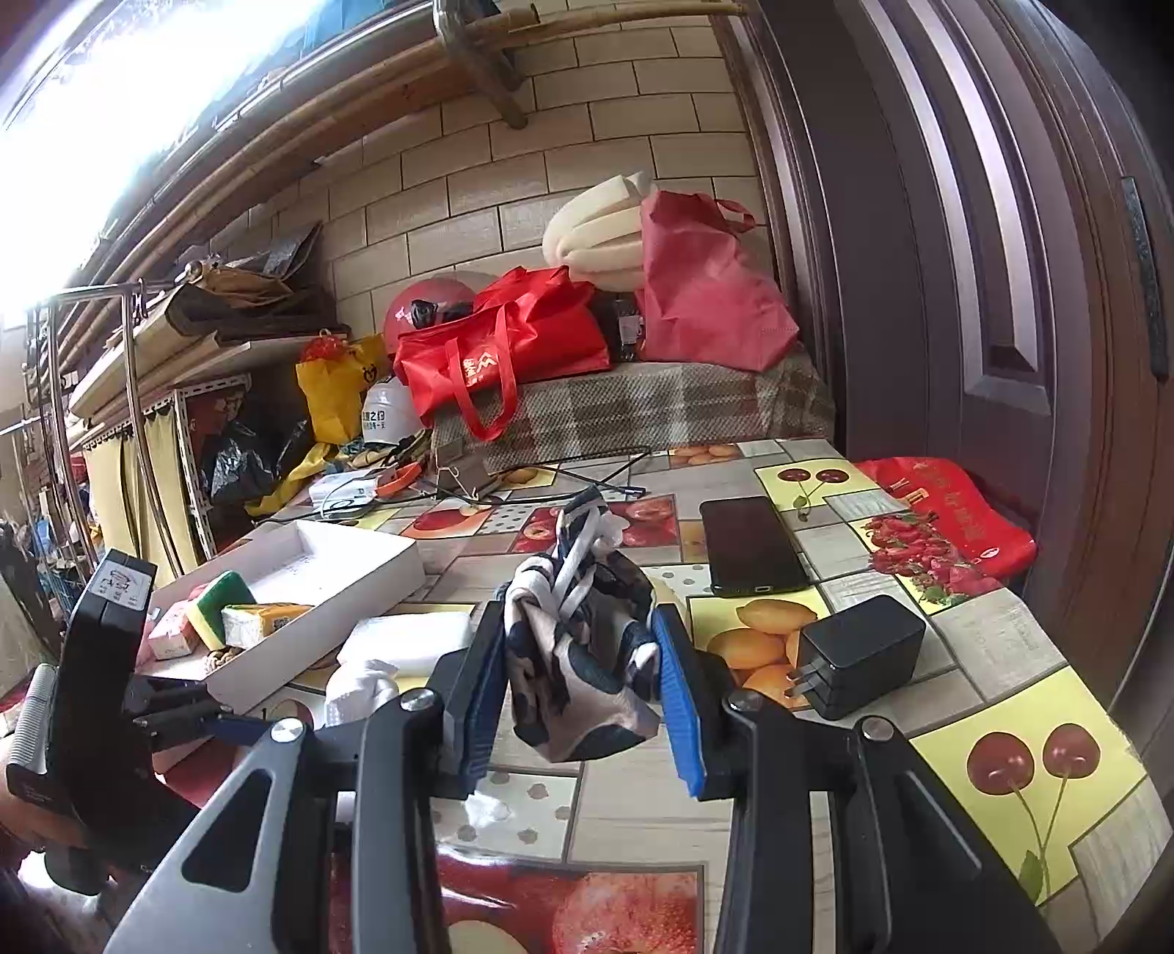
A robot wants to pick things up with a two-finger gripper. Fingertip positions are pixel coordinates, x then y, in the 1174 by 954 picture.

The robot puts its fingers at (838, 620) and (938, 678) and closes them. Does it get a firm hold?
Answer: Yes

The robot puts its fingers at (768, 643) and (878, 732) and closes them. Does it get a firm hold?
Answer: Yes

